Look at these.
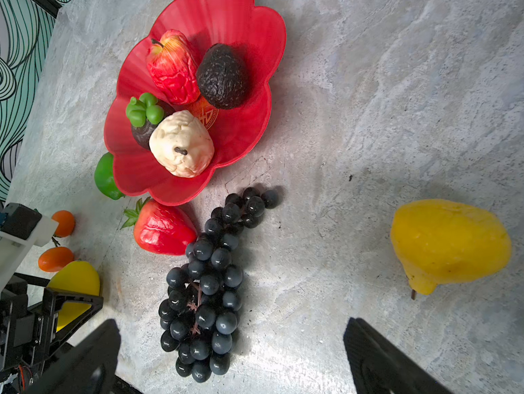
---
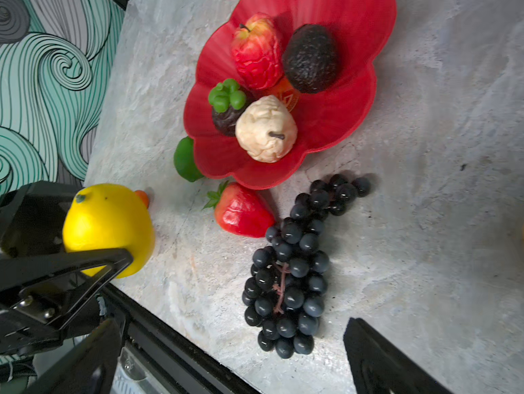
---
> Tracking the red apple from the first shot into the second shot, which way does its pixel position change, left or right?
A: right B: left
A
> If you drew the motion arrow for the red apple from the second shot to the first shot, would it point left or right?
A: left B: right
A
